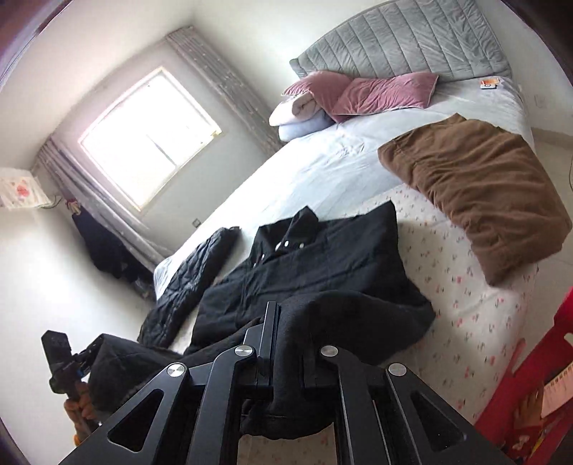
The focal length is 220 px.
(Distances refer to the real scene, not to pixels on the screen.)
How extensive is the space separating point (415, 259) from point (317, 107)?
1422 millimetres

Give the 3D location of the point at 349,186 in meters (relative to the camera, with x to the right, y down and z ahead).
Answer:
(0.202, -0.207, 0.679)

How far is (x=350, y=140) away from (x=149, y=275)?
7.815ft

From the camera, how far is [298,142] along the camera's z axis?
1.569m

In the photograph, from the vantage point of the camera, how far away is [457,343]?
22.3 centimetres

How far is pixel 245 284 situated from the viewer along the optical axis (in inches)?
21.05

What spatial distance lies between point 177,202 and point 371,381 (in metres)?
2.724

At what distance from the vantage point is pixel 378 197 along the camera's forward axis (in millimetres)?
556

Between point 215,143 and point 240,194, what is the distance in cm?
146.8

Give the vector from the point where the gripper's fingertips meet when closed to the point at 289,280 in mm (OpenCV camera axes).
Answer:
(3, 27, 332)

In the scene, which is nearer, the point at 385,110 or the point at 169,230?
the point at 385,110

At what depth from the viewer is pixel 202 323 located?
1.802 ft

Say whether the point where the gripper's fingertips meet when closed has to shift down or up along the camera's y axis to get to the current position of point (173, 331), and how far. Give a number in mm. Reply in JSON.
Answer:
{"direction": "down", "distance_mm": 246}

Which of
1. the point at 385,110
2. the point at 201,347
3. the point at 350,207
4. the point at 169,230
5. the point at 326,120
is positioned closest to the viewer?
the point at 201,347

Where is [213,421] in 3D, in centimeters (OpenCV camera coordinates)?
(-1.8, 4.2, 4.1)

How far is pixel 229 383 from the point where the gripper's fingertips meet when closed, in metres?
0.075

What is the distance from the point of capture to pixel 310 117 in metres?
1.397

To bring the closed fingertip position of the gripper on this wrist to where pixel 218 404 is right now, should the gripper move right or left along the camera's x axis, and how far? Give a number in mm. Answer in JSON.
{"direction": "left", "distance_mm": 20}

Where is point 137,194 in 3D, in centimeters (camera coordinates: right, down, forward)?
(-178.9, -66.7, 214.3)

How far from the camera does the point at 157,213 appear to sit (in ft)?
7.390

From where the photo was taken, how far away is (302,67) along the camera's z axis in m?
1.516

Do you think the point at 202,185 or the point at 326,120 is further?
the point at 202,185

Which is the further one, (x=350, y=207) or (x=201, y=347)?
(x=350, y=207)

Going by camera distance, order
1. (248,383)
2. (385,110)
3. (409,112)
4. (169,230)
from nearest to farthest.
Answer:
(248,383) < (409,112) < (385,110) < (169,230)

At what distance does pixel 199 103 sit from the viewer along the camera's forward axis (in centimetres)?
216.5

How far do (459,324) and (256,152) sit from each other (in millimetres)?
2880

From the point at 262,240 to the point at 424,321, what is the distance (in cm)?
49.4
